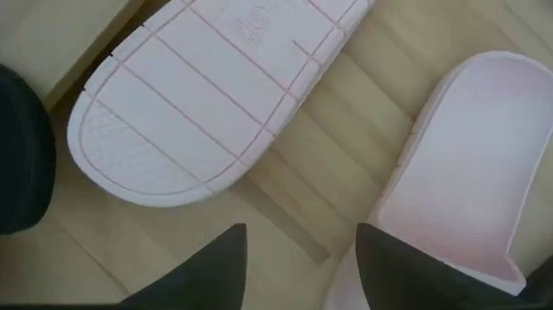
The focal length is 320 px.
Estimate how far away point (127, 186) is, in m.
0.192
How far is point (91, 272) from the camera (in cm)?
26.8
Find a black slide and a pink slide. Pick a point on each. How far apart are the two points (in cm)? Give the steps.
Black slide: pixel (9, 156), depth ≈ 18.9 cm
Pink slide: pixel (193, 94), depth ≈ 18.5 cm
Gap in the image plane ≈ 11.7 cm
Depth gap = 18.9 - 18.5 = 0.4 cm
Straight-line distance = sqrt(gap in the image plane^2 + depth gap^2) = sqrt(11.7^2 + 0.4^2) = 11.7 cm
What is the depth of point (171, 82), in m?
0.184
